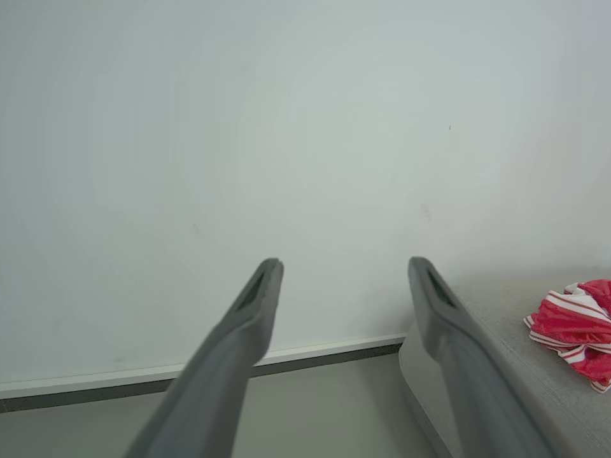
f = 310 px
From the camera's point of view, is the clothing @ 604,331 more than 0.8 meters away?
=> No
Is pixel 321,138 in front of pixel 191,63, as seen from the camera?
=> No
What distance is there between the clothing @ 604,331 and pixel 528,160? Measure in meters.
=> Approx. 0.417 meters
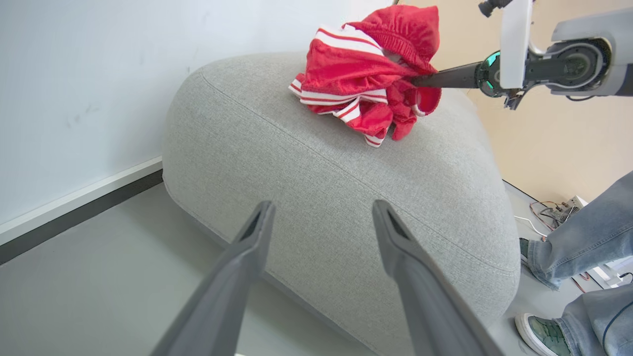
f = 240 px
From the camera's point of view, is the seat @ 316,163 more than 0.7 meters away?
=> No
Is the clothing @ 369,73 in front of pixel 393,338, as seen from the camera?
=> Yes
What distance is there between pixel 111,54 and the seat @ 316,163? Measure in meters.
=> Approx. 0.346 meters
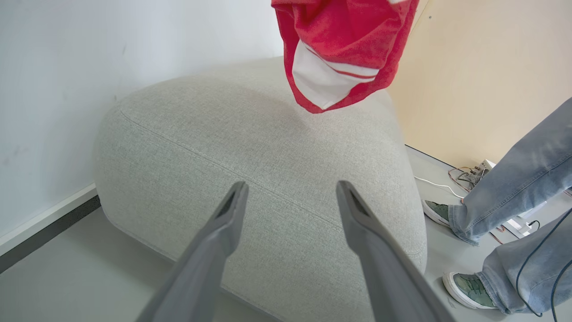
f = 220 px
From the camera's point of view, is the red clothing @ 339,49 more than 0.1 meters away?
=> Yes
Is pixel 271,85 in front of the grey seat @ 268,169, as seen from the camera?
=> No
What distance is there between the grey seat @ 268,169 and the red clothing @ 339,49? Measure in meters.
=> Approx. 0.167 meters
